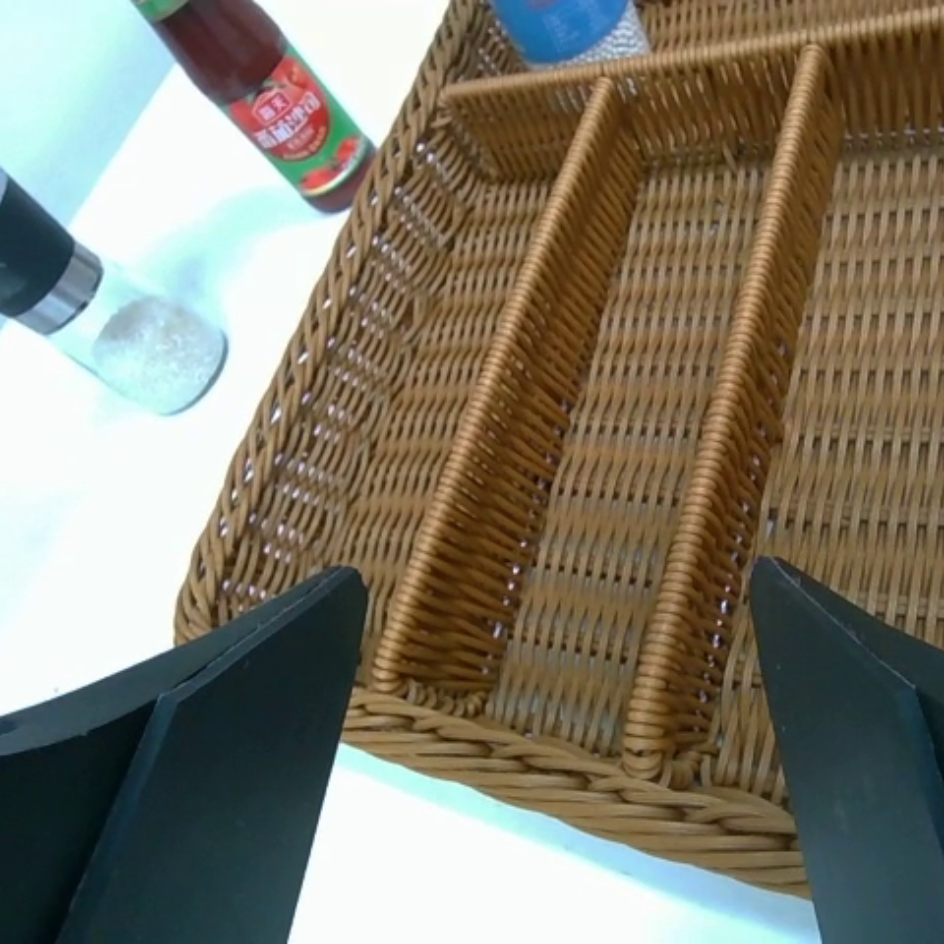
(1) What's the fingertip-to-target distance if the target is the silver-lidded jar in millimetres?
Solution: 341 mm
